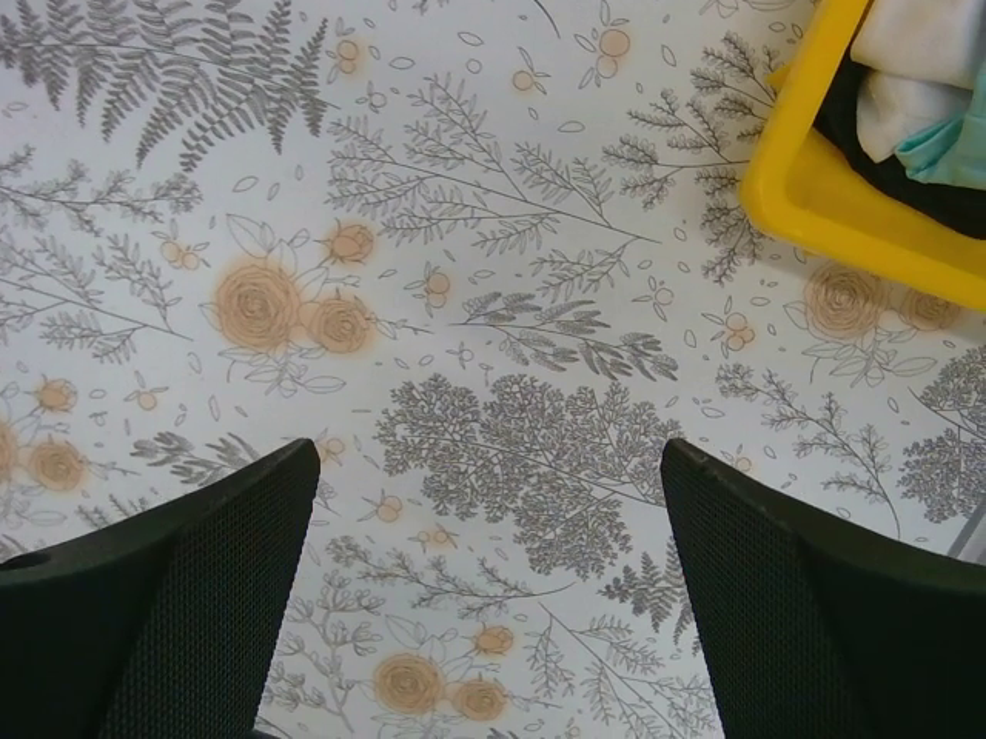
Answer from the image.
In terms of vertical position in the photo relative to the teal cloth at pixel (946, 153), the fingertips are further down.
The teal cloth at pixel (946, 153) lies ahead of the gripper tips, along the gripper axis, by 14.2 centimetres.
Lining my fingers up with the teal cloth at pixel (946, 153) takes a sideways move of 18.2 centimetres right.
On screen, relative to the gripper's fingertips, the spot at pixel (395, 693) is lower.
